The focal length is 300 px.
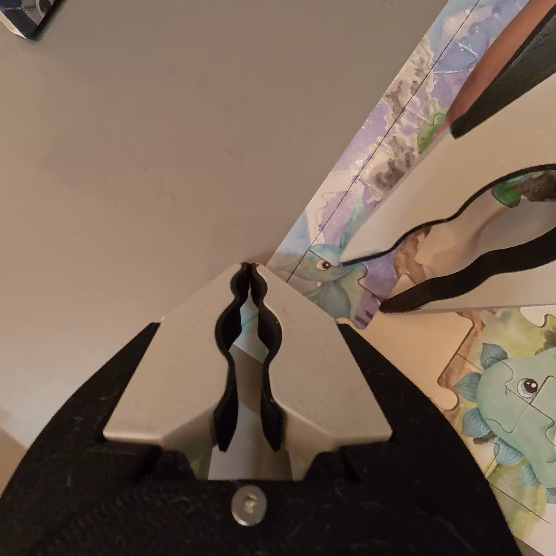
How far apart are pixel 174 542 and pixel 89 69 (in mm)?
198

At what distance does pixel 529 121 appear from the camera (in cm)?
9.5

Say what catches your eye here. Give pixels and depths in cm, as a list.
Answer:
- green-blue dinosaur [533,407]: 16.7 cm
- puzzle board [396,158]: 17.0 cm

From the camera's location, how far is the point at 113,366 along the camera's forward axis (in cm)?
7.6

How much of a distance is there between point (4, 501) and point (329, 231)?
15.0 centimetres

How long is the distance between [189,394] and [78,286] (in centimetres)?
10.7

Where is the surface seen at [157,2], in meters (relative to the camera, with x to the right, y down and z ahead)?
(-0.063, -0.139, 0.160)

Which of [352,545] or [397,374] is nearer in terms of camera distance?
[352,545]

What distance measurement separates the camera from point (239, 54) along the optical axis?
6.45 inches

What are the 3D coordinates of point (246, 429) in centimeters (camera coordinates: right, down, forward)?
(-1.7, 7.7, 14.5)

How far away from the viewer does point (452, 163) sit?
0.351ft

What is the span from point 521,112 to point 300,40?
121 mm

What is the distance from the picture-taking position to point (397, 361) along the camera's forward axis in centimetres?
16.0

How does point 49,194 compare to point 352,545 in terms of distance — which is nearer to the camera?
point 352,545

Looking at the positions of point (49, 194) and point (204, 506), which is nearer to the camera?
point (204, 506)

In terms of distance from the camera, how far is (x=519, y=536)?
159 mm

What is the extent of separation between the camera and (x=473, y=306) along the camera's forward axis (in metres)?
0.13

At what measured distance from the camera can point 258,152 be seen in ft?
0.53
